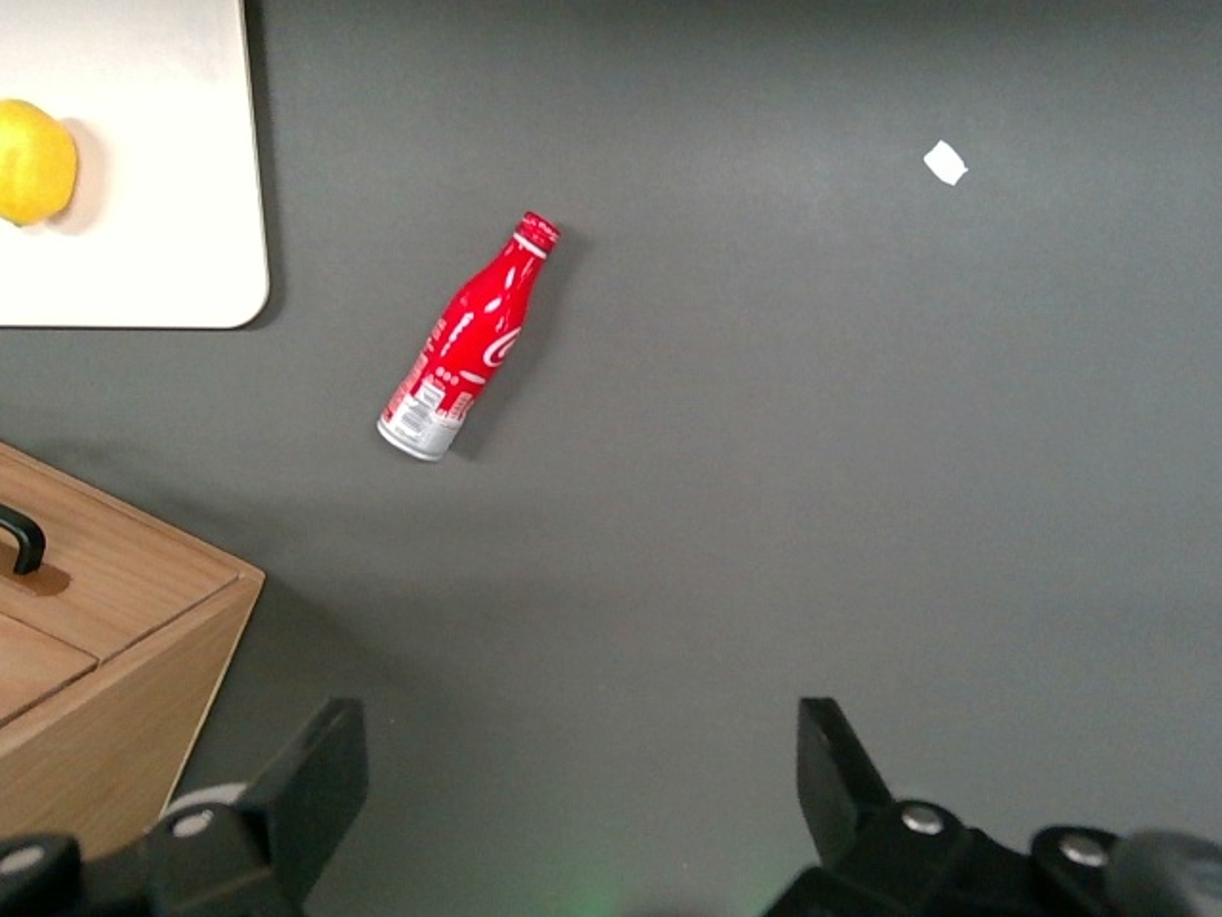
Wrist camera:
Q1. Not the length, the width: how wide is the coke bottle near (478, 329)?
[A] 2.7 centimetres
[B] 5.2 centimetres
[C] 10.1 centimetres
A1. [B]

